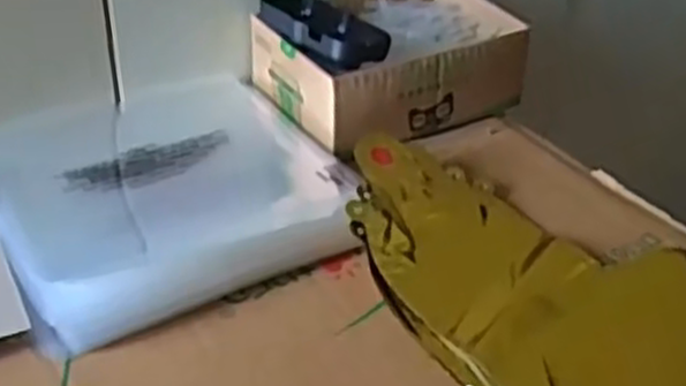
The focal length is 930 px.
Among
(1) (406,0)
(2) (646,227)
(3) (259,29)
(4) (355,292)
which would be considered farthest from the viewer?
(1) (406,0)

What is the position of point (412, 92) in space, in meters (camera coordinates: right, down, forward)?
(0.052, -0.075, 0.693)

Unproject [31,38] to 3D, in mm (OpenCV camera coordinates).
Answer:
(-244, -121, 731)

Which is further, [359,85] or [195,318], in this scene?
[359,85]

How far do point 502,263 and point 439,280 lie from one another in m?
0.047

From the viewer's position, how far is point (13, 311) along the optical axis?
546 mm

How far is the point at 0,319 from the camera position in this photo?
1.782 ft

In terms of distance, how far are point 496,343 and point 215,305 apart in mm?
170

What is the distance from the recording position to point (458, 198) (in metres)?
0.632

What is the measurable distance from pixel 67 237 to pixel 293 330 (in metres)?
0.156

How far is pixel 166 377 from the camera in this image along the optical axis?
0.520 m

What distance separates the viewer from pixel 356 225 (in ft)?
1.922

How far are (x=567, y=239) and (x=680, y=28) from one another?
94.3 centimetres

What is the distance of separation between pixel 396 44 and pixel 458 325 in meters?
0.249

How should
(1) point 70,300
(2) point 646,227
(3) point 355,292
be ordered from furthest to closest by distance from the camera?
(2) point 646,227, (3) point 355,292, (1) point 70,300

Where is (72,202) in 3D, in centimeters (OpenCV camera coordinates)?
(-17.9, 0.6, 61.8)

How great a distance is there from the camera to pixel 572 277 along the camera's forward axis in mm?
590

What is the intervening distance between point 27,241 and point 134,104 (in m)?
0.190

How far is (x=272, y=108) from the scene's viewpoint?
742 mm

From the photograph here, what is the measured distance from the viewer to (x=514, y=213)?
636 mm

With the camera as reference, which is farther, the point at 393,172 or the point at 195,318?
the point at 393,172

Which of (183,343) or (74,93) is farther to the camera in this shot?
(74,93)

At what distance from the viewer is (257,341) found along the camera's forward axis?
542mm
